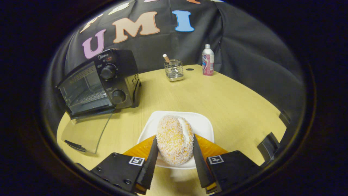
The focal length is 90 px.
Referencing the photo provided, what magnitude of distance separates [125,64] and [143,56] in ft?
1.472

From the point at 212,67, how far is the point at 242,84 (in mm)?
181

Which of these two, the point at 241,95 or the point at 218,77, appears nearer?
the point at 241,95

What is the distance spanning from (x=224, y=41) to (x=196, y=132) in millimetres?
887

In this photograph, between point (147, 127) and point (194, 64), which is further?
point (194, 64)

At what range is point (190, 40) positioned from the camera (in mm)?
527

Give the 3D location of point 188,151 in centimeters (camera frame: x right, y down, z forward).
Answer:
(1.6, 7.6, 10.0)

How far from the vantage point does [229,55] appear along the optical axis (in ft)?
1.936

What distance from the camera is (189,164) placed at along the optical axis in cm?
10.4

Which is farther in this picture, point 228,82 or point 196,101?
point 228,82

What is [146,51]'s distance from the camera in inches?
20.51

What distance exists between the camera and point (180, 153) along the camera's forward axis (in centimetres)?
9.6

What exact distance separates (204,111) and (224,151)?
15.4cm

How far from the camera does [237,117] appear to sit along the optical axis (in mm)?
188

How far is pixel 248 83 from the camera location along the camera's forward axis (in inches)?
20.87

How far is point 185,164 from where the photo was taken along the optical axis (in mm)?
104

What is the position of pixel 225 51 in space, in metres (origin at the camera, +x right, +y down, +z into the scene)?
(0.455, -0.531, 0.597)
